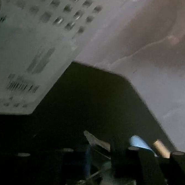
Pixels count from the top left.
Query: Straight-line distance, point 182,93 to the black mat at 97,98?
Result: 171 millimetres
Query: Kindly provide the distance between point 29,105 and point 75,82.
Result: 121 millimetres
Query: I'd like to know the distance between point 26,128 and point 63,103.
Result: 70 millimetres
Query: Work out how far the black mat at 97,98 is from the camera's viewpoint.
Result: 301 millimetres
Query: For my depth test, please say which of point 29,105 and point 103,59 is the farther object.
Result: point 103,59
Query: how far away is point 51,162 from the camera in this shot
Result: 83 millimetres
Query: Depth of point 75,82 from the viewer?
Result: 293 millimetres
